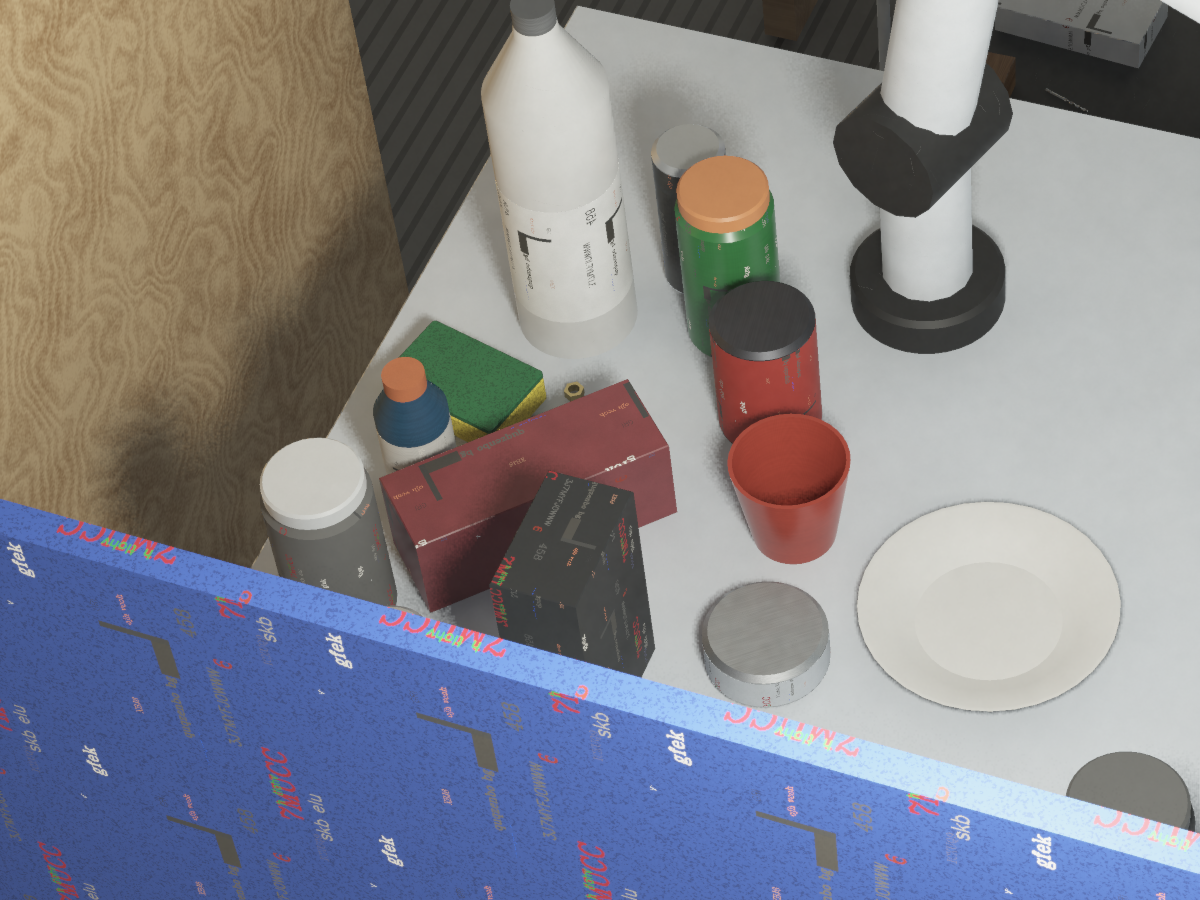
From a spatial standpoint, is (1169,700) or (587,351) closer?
(1169,700)

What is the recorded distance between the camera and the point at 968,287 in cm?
243.8

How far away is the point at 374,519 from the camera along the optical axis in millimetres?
2263

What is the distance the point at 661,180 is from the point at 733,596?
32.5cm

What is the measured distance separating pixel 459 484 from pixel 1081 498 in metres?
0.431

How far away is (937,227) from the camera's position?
237.6 cm

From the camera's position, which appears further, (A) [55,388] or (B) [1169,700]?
(A) [55,388]

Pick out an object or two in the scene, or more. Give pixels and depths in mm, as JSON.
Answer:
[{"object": "bottle", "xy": [559, 187], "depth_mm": 2339}, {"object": "can", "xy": [766, 644], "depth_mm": 2252}]

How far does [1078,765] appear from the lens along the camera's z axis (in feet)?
7.250

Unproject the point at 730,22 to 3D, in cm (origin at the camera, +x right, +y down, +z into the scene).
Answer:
(14.9, -48.9, 387.7)

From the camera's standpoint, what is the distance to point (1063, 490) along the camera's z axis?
2.356m

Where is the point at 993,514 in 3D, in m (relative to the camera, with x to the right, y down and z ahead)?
(0.270, 0.044, 2.324)

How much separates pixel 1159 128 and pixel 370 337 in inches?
41.54

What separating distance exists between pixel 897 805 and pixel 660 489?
32.60 inches

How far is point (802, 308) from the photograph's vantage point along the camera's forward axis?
233.9cm

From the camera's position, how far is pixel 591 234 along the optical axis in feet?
7.819

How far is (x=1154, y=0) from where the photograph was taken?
148.00 inches

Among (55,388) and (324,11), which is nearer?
(55,388)
